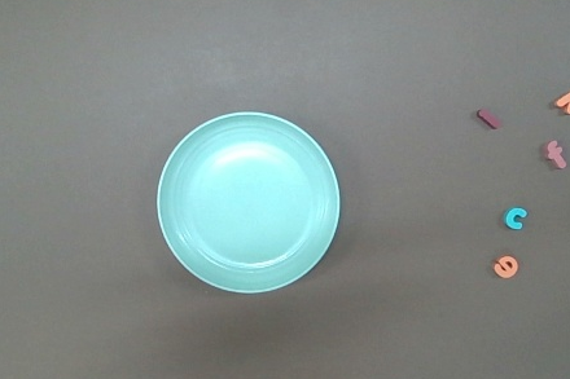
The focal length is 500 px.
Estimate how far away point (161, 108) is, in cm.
55.4
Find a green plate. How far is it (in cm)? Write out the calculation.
Pixel: (248, 202)
Edges: (157, 203), (340, 203)
Size in the image = 340 - 157 = 183 px
Real size ≈ 19.8 cm
Depth = focal length * real size / size in the image = 500 * 19.8 / 183 = 54.1 cm
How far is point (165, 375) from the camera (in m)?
0.593
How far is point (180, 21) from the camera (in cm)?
54.2
